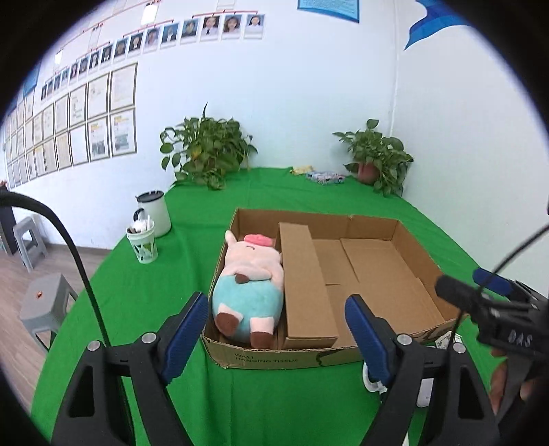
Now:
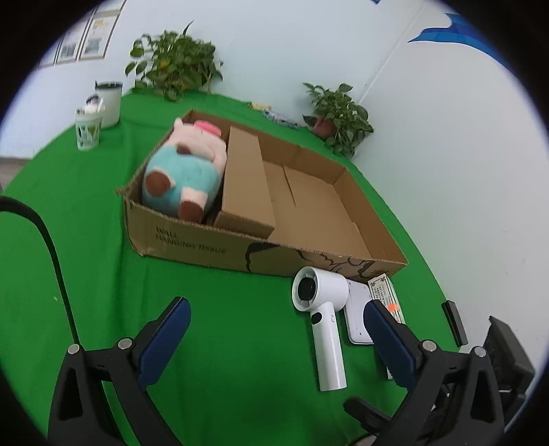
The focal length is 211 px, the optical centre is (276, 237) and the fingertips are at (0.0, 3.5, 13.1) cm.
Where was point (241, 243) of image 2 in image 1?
[310, 354]
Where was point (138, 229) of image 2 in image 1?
[218, 353]
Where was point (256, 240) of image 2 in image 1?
[323, 350]
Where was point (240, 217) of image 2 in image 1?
[305, 338]
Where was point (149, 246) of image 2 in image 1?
[231, 363]
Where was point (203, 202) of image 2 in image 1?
[271, 326]
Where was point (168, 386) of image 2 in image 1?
out of view
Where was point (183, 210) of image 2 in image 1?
[254, 338]
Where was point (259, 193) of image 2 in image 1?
[319, 303]
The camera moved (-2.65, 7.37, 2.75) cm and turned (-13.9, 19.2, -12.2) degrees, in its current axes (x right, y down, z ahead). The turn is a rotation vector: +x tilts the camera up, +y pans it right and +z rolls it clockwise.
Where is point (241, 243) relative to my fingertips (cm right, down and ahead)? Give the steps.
Match in image 1: (310, 354)
Lens distortion: too large to triangulate
Depth: about 21.6 cm
Right of the camera: about -3.7 cm
Down from the camera: about 0.5 cm
Offset = (right, down, depth) - fingertips = (-3.7, 0.5, 21.6) - (0.0, 3.5, 13.1) = (-3.7, -3.0, 8.5) cm
Between the fingers? no
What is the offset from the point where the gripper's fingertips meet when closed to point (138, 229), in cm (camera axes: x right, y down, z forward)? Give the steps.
Match in image 1: (218, 353)
Lens distortion: too large to triangulate
Depth: about 18.4 cm
Right of the camera: about -14.3 cm
Down from the camera: about -0.9 cm
Offset = (right, down, depth) - fingertips = (-14.3, -0.9, 18.4) - (0.0, 3.5, 13.1) = (-14.3, -4.4, 5.3) cm
Between the fingers? no
